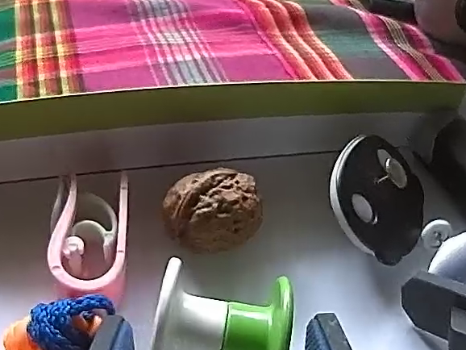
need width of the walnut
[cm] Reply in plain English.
A gripper closing on the walnut needs an opening of about 2.9 centimetres.
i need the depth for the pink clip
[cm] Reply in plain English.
The z-distance from the camera to the pink clip is 13.9 centimetres.
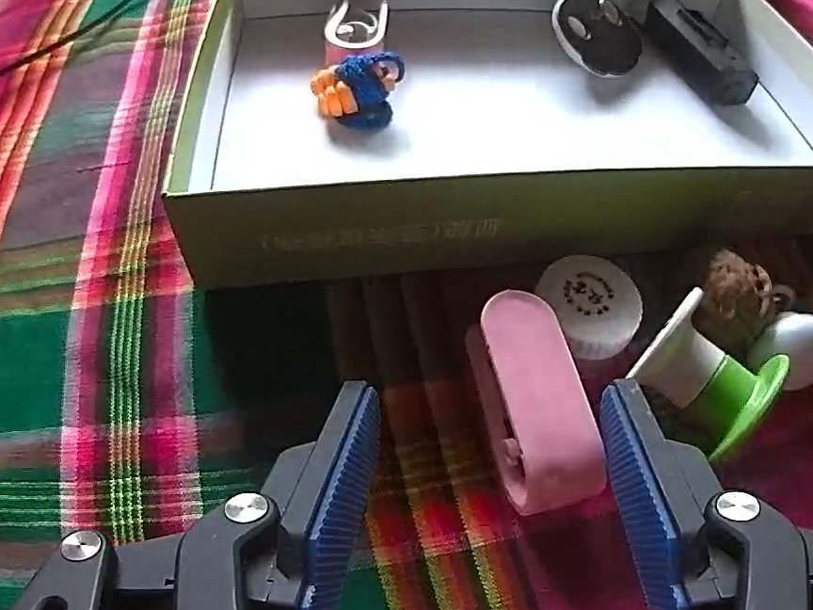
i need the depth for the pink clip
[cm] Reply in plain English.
The z-distance from the camera to the pink clip is 11.3 centimetres.
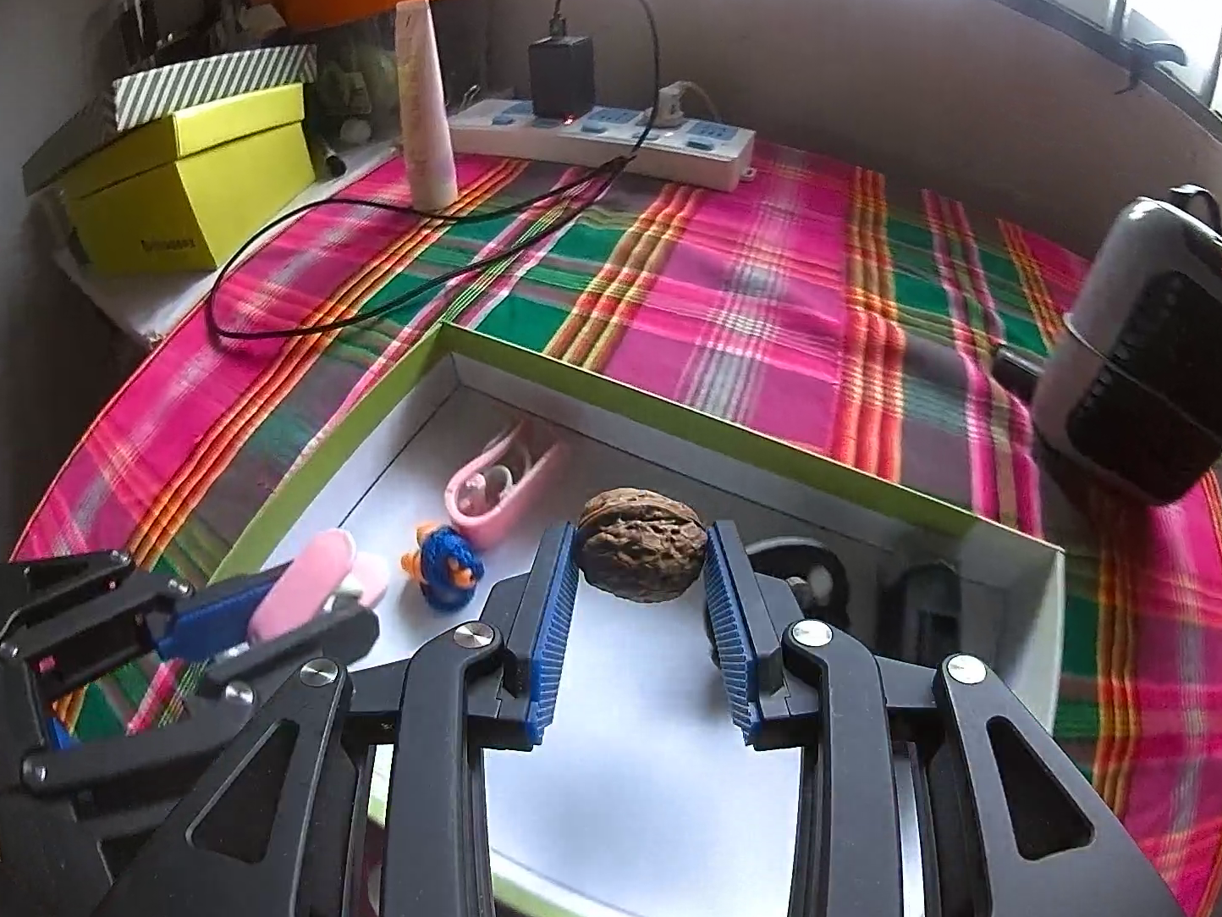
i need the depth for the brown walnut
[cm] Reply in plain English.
The z-distance from the camera to the brown walnut is 10.9 centimetres.
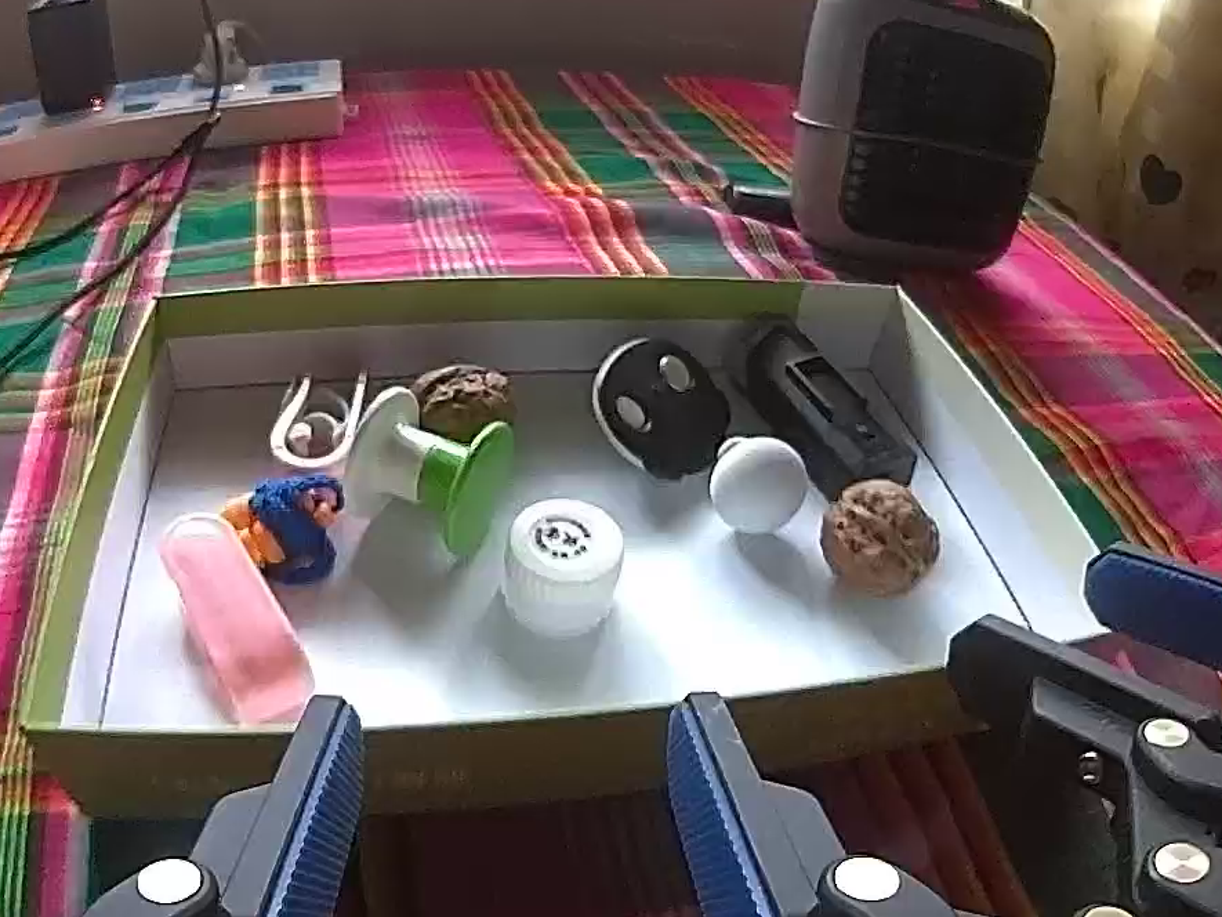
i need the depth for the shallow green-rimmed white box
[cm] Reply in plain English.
The z-distance from the camera to the shallow green-rimmed white box is 22.2 centimetres.
